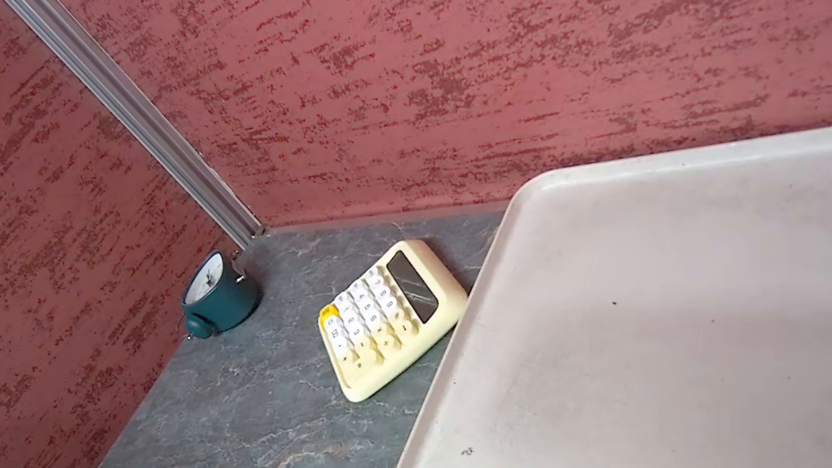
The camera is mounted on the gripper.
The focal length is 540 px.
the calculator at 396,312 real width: 129 millimeters
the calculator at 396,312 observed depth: 471 millimeters
